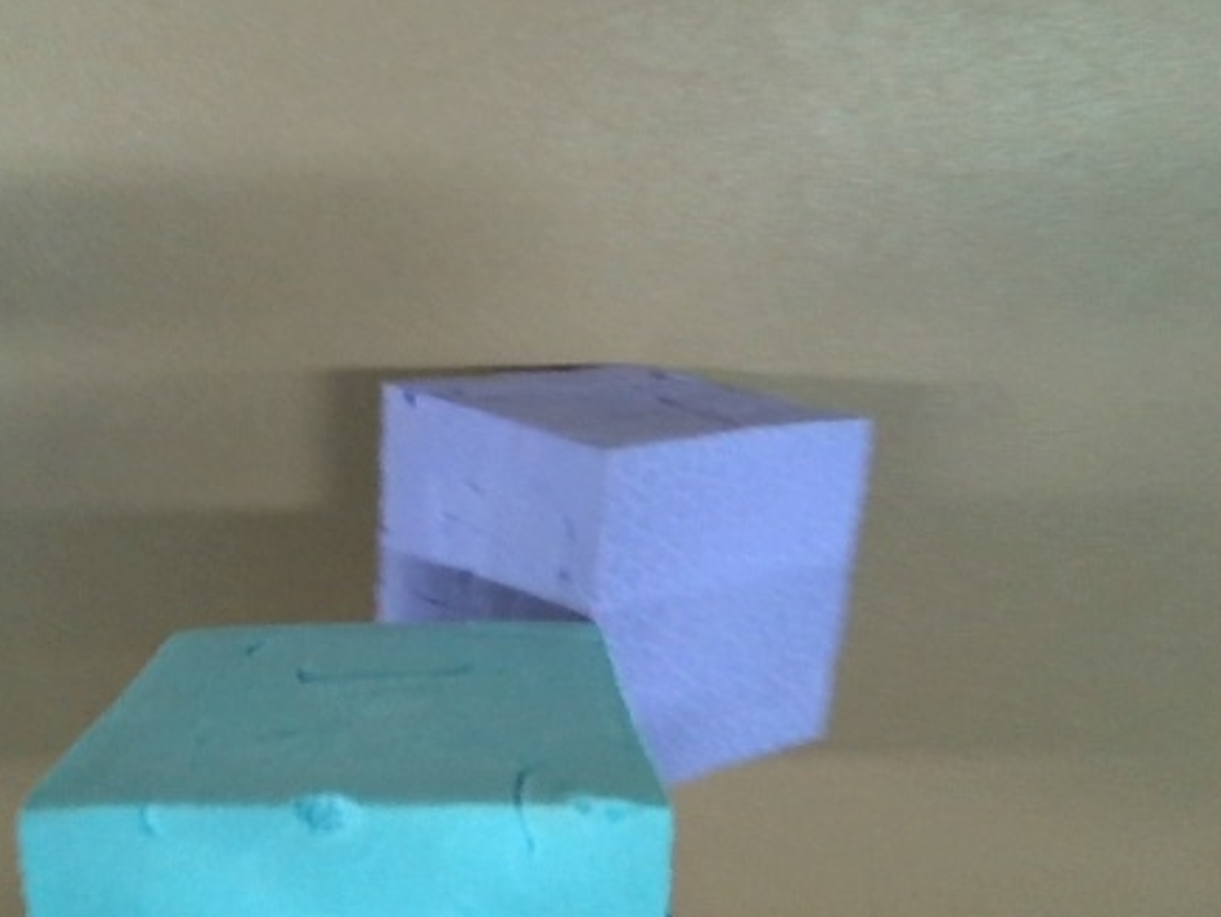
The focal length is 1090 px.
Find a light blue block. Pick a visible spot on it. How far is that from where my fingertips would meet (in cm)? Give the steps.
Where the fingertips would meet: at (387, 864), depth ≈ 16.4 cm
Light blue block: at (344, 845), depth ≈ 9.9 cm
Forward = object depth - fingertip depth = 9.9 - 16.4 = -6.5 cm
Right of the fingertips ≈ 0.0 cm
Down from the fingertips ≈ -2.5 cm
Total distance = √(forward² + right² + down²) = √((-6.5)² + 0.0² + (-2.5)²) = 7.0 cm
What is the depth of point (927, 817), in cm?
25.5
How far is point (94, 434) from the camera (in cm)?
23.6
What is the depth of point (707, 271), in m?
0.223
